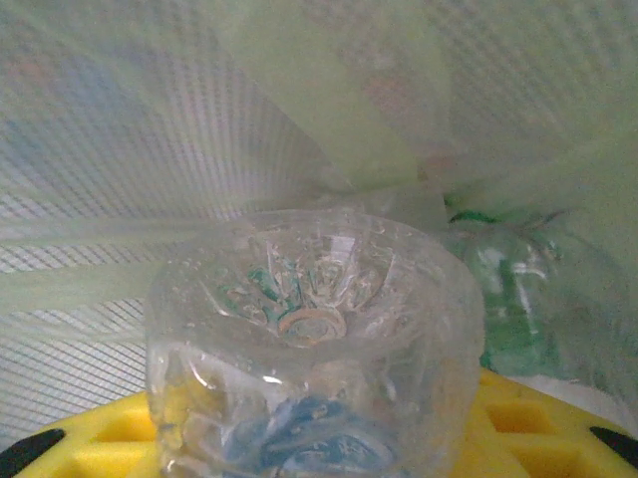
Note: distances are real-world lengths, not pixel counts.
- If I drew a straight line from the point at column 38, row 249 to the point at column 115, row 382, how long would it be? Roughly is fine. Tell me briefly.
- Just about 7 centimetres.
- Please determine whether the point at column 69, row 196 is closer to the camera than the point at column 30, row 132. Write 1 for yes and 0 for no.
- 0
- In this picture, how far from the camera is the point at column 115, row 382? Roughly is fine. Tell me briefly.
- About 16 centimetres.
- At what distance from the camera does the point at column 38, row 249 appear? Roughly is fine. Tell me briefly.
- I'd say 12 centimetres.
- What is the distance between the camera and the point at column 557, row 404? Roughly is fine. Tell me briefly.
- Depth: 7 centimetres.
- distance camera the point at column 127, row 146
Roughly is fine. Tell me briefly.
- I'd say 10 centimetres.
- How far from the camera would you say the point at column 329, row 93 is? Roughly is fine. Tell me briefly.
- I'd estimate 9 centimetres.
